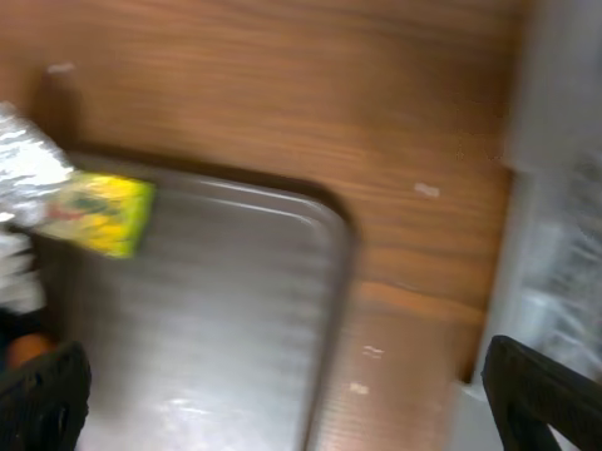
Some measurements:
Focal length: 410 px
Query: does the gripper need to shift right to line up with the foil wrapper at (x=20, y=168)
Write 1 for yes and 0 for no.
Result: 0
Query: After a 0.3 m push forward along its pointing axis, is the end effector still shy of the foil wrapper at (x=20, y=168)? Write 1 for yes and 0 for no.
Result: 0
